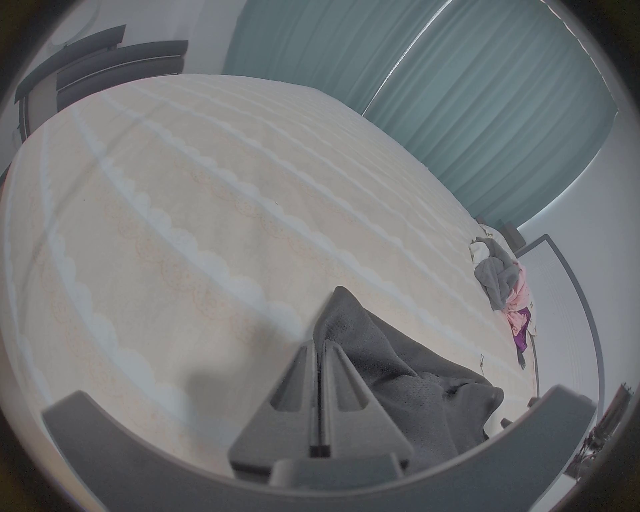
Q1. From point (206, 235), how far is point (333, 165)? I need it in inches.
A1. About 8 in, straight-line.

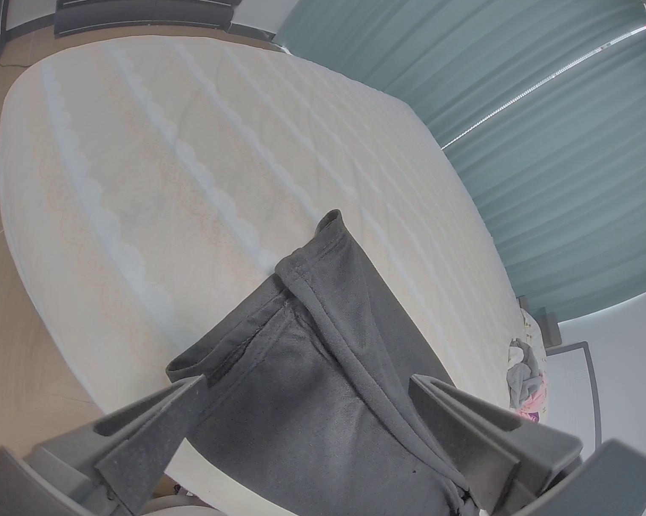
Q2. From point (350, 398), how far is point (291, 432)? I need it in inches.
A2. About 2 in, straight-line.

